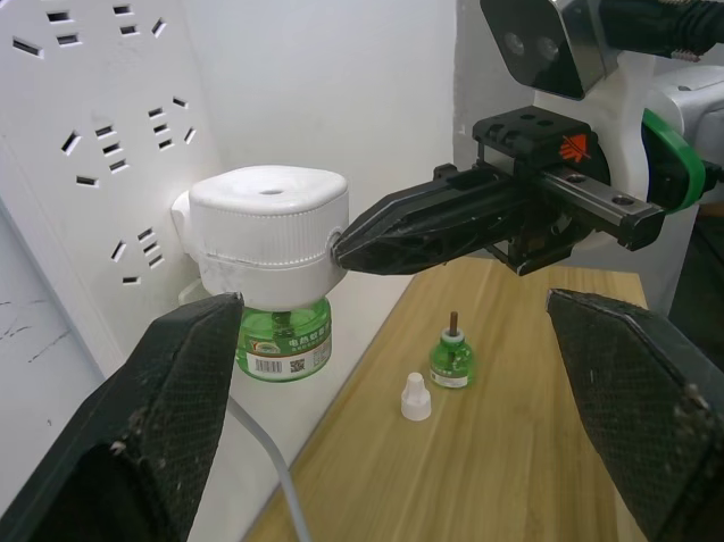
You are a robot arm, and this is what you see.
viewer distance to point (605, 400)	8.0 cm
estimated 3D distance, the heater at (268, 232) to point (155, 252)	6.8 cm
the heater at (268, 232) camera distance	15.6 cm
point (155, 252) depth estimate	19.3 cm
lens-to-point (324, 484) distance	33.6 cm
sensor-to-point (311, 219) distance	15.7 cm
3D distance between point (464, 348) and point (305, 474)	17.4 cm
